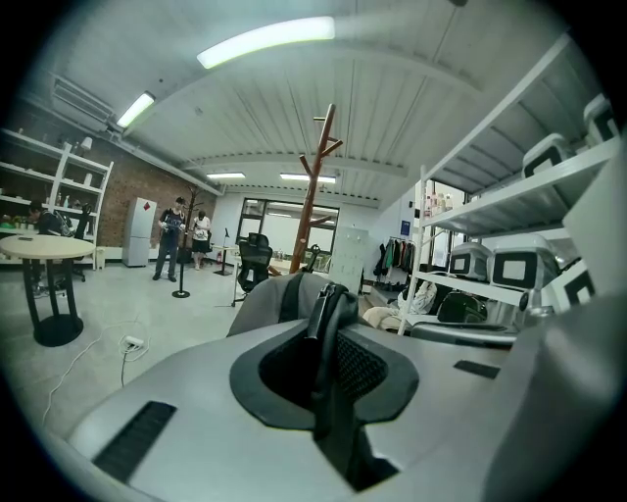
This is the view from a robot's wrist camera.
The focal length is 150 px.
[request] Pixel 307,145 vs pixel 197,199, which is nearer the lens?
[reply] pixel 307,145
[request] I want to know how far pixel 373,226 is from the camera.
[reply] approx. 4.07 meters
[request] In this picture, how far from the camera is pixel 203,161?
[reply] approx. 2.99 meters
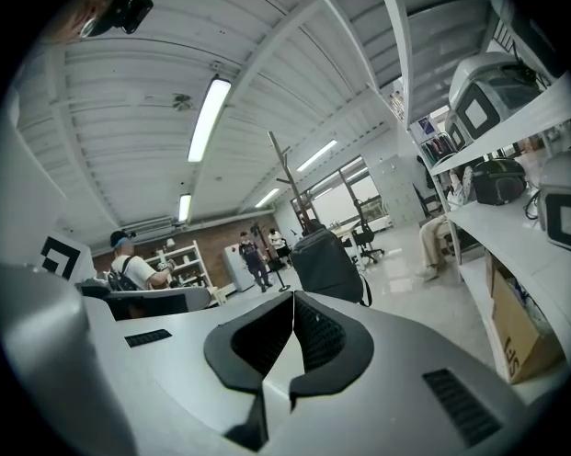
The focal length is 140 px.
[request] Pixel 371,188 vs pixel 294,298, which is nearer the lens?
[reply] pixel 294,298
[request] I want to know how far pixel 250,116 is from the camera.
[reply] approx. 1.75 meters
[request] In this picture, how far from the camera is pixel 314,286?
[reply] approx. 0.68 meters
